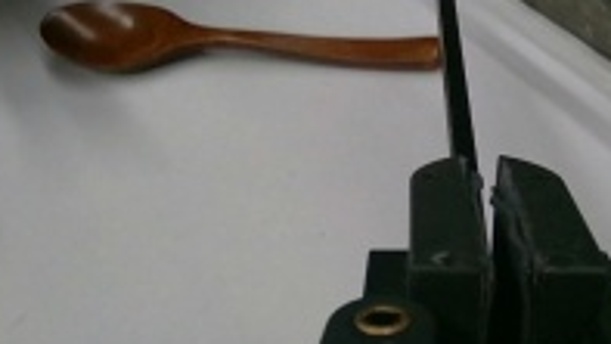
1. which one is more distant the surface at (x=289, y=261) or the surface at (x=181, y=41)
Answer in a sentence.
When the surface at (x=289, y=261) and the surface at (x=181, y=41) are compared by camera distance, the farther is the surface at (x=181, y=41).
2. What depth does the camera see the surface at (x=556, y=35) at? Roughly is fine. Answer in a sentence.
The distance between the lens and the surface at (x=556, y=35) is 26 centimeters.
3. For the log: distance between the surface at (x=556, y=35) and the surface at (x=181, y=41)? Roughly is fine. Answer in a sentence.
A straight line from the surface at (x=556, y=35) to the surface at (x=181, y=41) would be 16 centimeters long.
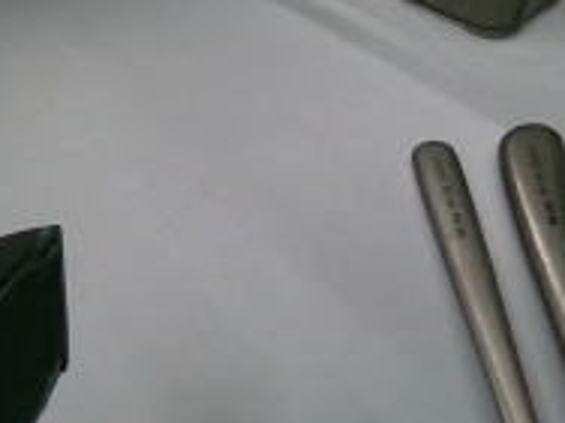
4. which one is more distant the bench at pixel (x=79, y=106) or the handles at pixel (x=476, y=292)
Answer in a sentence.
When the bench at pixel (x=79, y=106) and the handles at pixel (x=476, y=292) are compared by camera distance, the farther is the bench.
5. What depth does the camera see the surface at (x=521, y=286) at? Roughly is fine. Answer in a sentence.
The distance between the lens and the surface at (x=521, y=286) is 16 centimeters.
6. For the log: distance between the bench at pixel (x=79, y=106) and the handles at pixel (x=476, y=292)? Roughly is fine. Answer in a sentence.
A straight line from the bench at pixel (x=79, y=106) to the handles at pixel (x=476, y=292) would be 15 centimeters long.
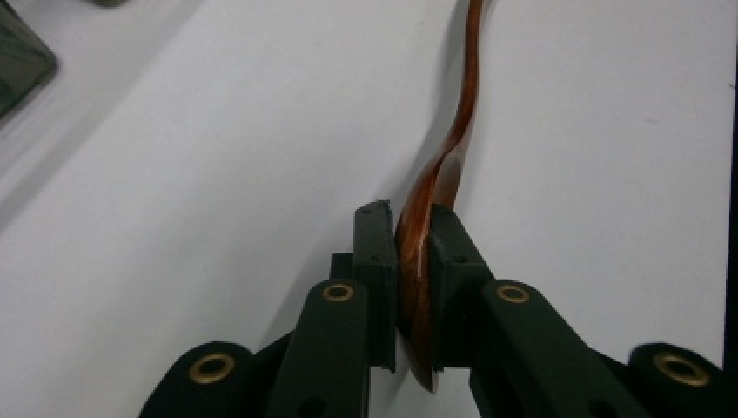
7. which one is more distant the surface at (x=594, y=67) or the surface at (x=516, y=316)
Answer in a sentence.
When the surface at (x=594, y=67) and the surface at (x=516, y=316) are compared by camera distance, the farther is the surface at (x=594, y=67).
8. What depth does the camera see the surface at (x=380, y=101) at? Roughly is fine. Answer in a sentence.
The distance between the lens and the surface at (x=380, y=101) is 15 centimeters.
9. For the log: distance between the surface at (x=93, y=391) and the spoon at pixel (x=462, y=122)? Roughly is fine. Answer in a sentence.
A straight line from the surface at (x=93, y=391) to the spoon at pixel (x=462, y=122) would be 15 centimeters long.
